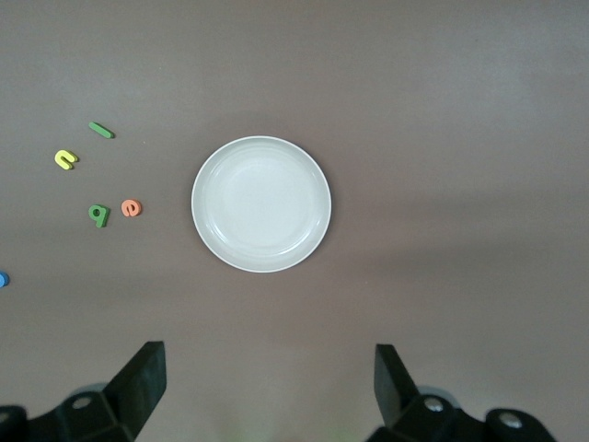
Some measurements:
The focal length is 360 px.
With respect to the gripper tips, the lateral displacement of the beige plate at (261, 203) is 1.5 in to the left.
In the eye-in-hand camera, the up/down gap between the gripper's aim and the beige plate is 1.8 in up.
